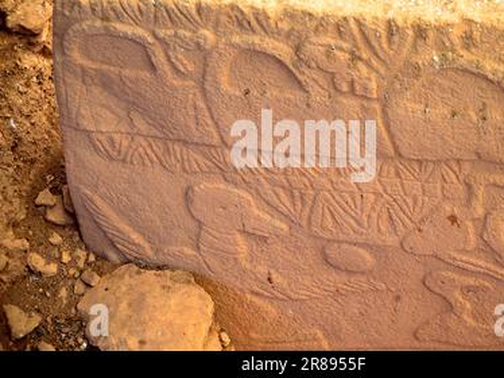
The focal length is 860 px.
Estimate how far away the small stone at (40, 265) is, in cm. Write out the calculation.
Edges: (26, 257), (57, 272)
Actual size ~ 10.7 cm
Apparent size = sqrt((57 - 26)**2 + (272 - 257)**2) = 34 px
Depth = focal length * actual size / apparent size = 860 * 10.7 / 34 = 270.6 cm
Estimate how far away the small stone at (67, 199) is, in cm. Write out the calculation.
Edges: (63, 184), (71, 213)
Actual size ~ 9.9 cm
Apparent size = sqrt((71 - 63)**2 + (213 - 184)**2) = 30 px
Depth = focal length * actual size / apparent size = 860 * 9.9 / 30 = 283.8 cm
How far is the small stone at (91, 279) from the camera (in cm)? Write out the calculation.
Edges: (82, 271), (97, 283)
Actual size ~ 5.9 cm
Apparent size = sqrt((97 - 82)**2 + (283 - 271)**2) = 19 px
Depth = focal length * actual size / apparent size = 860 * 5.9 / 19 = 267.1 cm
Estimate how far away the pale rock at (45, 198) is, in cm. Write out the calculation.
Edges: (34, 199), (56, 199)
Actual size ~ 7.2 cm
Apparent size = 56 - 34 = 22 px
Depth = focal length * actual size / apparent size = 860 * 7.2 / 22 = 281.5 cm
